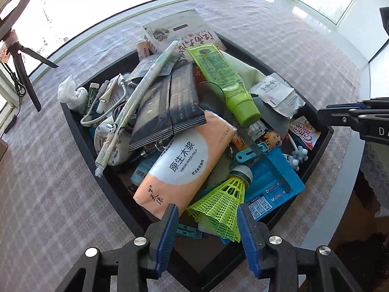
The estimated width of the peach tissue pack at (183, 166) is 4.1 cm.
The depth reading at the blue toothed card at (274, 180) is 19.1 cm.
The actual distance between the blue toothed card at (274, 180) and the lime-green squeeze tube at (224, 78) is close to 14.2 cm.
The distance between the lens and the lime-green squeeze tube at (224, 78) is 20.1 cm.
